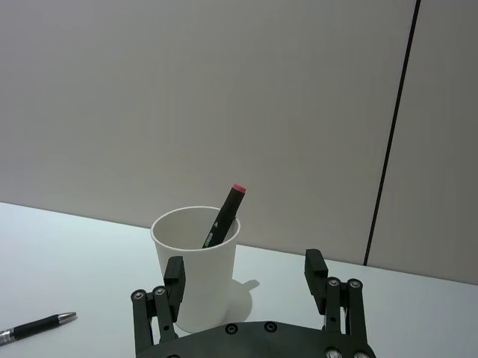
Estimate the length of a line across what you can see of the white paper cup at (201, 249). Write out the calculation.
Actual span ≈ 12.6 cm
Endpoints: (189, 206), (221, 320)
Span in pixels = √((221 - 189)² + (320 - 206)²) = 118 px
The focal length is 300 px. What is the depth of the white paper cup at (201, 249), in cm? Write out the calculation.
Depth = focal length · actual span / span in pixels = 300 · 12.6 / 118 = 32.0 cm
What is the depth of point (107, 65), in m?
0.415
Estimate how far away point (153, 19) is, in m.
0.375
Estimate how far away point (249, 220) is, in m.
0.442
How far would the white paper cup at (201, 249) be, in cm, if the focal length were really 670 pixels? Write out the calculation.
Depth = focal length · actual span / span in pixels = 670 · 12.6 / 118 = 71.5 cm
